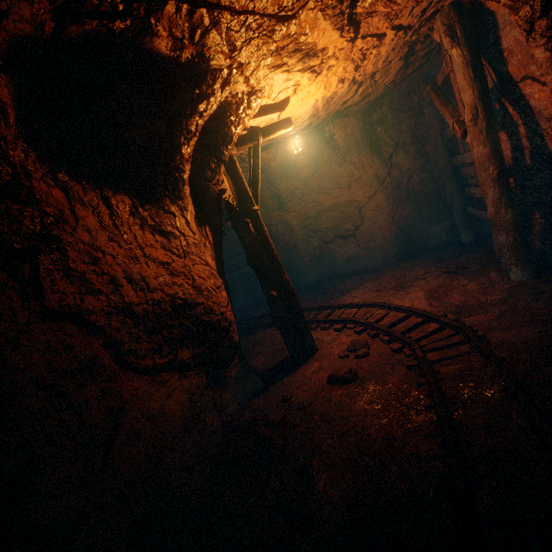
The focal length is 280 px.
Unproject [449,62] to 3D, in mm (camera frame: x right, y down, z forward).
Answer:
(2932, -3601, 4656)

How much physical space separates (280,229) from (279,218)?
1.33 feet

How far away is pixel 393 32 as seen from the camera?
4176mm

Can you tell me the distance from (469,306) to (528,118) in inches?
124

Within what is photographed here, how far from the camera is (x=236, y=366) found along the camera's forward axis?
4.75 m

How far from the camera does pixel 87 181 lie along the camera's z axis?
2975mm

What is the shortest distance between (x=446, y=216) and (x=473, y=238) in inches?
39.6

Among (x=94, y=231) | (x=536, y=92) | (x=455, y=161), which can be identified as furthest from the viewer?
(x=455, y=161)

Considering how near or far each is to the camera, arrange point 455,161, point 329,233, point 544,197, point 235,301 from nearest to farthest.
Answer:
1. point 544,197
2. point 455,161
3. point 329,233
4. point 235,301

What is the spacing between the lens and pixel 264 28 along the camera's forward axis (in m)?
2.85

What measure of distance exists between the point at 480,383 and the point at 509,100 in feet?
14.9

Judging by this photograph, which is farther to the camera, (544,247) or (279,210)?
(279,210)

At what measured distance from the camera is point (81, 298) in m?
2.63

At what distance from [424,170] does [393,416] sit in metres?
7.44

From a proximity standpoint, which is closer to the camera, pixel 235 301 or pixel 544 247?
pixel 544 247

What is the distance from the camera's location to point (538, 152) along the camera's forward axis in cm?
448

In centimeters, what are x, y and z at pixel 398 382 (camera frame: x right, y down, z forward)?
(166, 143, 372)

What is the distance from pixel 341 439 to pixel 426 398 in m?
1.10

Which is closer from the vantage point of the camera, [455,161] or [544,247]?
[544,247]

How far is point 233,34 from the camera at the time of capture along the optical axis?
2693mm

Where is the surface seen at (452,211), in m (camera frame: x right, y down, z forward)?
(5.10, -1.86, 7.98)

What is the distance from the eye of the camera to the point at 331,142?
8.07 m

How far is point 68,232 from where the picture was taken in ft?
8.57
